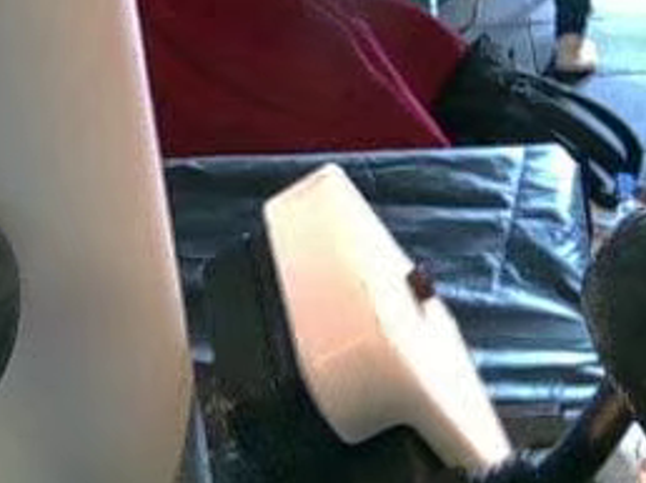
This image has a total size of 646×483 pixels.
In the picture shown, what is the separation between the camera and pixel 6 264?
0.291 ft

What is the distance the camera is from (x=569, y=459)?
14.1 cm

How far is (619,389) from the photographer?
0.337 feet

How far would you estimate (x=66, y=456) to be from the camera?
120mm

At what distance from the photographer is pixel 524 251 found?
622 mm

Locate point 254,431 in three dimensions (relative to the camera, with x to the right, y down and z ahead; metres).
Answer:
(-0.009, 0.024, 0.134)

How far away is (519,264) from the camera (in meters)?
0.611

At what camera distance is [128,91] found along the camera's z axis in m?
0.109

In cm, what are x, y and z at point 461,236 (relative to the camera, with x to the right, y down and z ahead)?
(8.6, -0.4, 64.8)

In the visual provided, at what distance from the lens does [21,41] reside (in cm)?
9.3

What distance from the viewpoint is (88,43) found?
10.1 centimetres
